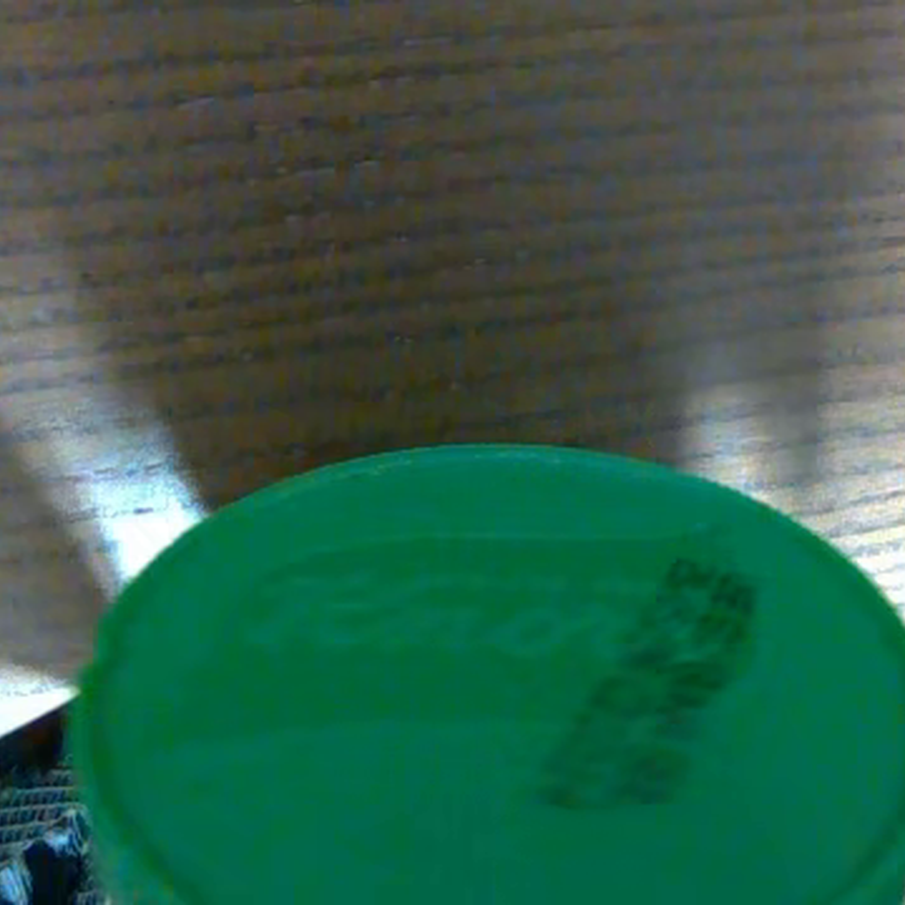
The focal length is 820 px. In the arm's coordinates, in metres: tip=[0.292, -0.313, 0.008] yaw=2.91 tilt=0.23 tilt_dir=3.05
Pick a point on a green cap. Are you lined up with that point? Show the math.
Green cap: at (499, 674)
Going straight down, the gripper lands at: (465, 649)
Error right in the image ≈ -0.004 m
Error up in the image ≈ 0.025 m (measured parallel to the ground, though from here the point appears below the landing spot)
Image right, in the arm's axes = (cos(yaw), sin(yaw)) = (cos(2.91), sin(2.91)) = (-0.973, 0.230)
Image up, in the arm's axes = (-sin(yaw), cos(yaw)) = (-0.230, -0.973)
Move = error right × image right + error up × image up = -0.004 × (-0.973, 0.230) + 0.025 × (-0.230, -0.973) = (-0.002, -0.025) m
New position = tip + move = (0.292, -0.313) + (-0.002, -0.025) = (0.290, -0.338) m
Length of the move = √((-0.002)² + (-0.025)²) = 0.025 m
Lined up (within 0.02 m)? 0.025 ≥ 0.02, so no
